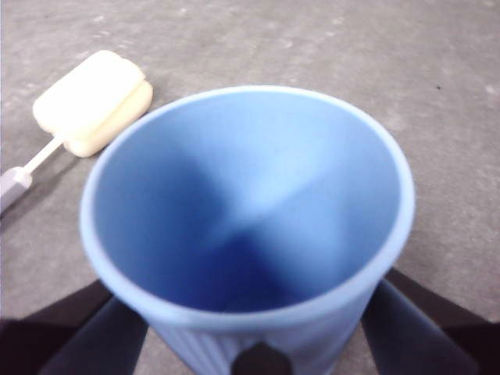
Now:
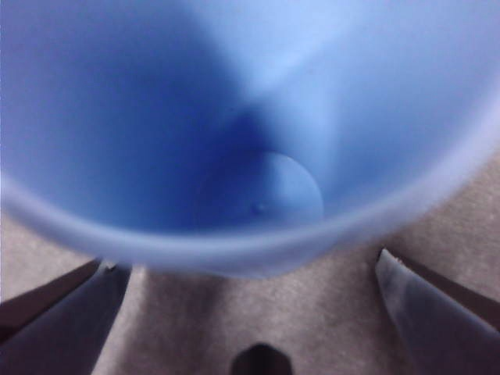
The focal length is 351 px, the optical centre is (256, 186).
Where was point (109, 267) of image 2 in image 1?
on the gripper
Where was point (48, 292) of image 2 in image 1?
on the gripper
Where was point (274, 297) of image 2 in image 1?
out of view
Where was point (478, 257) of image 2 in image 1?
out of view
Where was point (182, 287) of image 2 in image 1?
out of view
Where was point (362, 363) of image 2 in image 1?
out of view
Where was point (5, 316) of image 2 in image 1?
on the gripper
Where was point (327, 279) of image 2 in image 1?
out of view
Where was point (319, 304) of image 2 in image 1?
out of view
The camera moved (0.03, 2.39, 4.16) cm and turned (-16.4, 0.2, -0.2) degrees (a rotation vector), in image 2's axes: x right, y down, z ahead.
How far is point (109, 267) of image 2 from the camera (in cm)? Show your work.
In image 1: it moves with the camera, so can't triangulate
Depth by eye ~ 11.2 cm
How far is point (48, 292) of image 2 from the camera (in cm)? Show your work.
In image 1: it moves with the camera, so can't triangulate
Depth by eye ~ 9.1 cm
